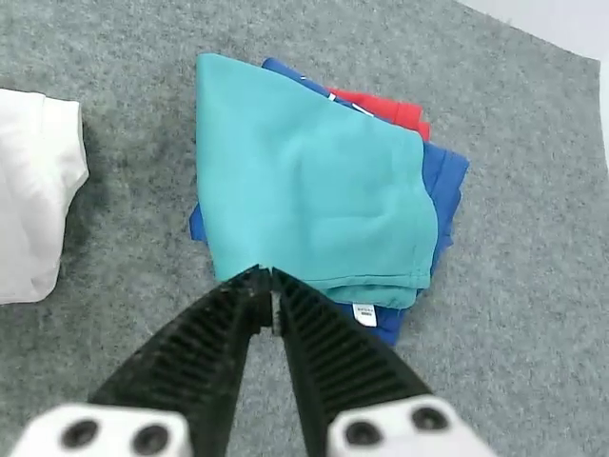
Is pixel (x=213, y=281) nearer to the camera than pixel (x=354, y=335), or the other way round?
It looks like pixel (x=354, y=335) is nearer.
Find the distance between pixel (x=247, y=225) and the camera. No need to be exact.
Pixel (x=247, y=225) sits about 23 cm away.
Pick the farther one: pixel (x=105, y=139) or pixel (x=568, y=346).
Pixel (x=568, y=346), I'd say.
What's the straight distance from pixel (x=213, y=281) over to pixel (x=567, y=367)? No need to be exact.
Around 29 cm, point to point.
